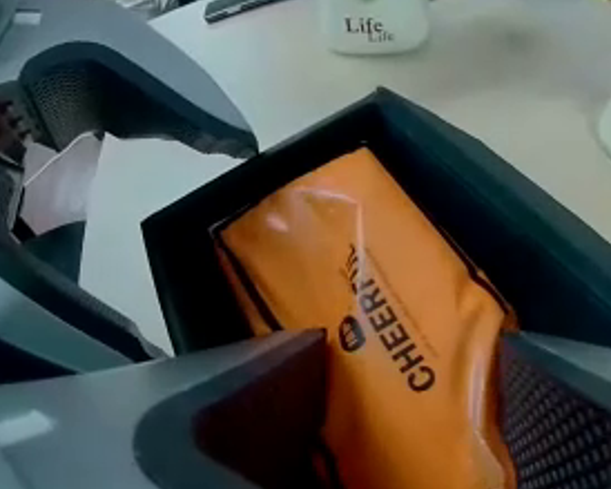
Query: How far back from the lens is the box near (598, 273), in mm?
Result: 80
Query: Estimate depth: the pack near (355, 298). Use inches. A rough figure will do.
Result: 5
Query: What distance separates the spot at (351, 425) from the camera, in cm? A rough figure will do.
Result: 12
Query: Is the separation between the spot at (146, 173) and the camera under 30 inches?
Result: Yes.
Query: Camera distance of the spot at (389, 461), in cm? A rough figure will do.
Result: 10
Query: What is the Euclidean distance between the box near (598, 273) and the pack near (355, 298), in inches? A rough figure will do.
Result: 3
